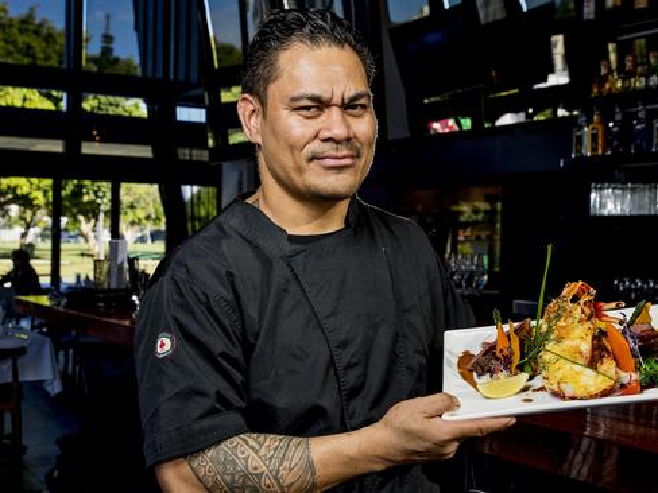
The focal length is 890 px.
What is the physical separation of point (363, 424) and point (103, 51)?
1051 centimetres

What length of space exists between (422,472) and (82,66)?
33.7ft

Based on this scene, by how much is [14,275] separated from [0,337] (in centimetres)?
396

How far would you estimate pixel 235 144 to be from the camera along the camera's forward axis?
9637mm

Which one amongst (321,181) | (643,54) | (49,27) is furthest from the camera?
(49,27)

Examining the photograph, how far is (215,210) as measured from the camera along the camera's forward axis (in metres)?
11.3

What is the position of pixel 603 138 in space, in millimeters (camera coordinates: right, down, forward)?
(1602, -634, 5136)

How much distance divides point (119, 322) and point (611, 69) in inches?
126

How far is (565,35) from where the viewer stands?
5.65 meters

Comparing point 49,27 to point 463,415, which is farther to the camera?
point 49,27

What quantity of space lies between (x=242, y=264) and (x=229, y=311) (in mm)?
91

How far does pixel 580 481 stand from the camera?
6.38ft

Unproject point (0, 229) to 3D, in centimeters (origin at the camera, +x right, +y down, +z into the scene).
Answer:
(-392, -20, 1078)

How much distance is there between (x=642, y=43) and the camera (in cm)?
507

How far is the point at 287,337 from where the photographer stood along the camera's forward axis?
1.51 m

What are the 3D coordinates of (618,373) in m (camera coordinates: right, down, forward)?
(0.46, 0.20, 1.40)

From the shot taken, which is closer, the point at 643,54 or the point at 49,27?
the point at 643,54

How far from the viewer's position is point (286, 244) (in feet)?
5.15

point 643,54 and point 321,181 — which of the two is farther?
point 643,54

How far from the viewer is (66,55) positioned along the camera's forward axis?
10983mm

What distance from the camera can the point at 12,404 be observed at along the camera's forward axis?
5.59m

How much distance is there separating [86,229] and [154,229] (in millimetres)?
861

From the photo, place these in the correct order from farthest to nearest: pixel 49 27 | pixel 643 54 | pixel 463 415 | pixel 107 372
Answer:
pixel 49 27 → pixel 107 372 → pixel 643 54 → pixel 463 415
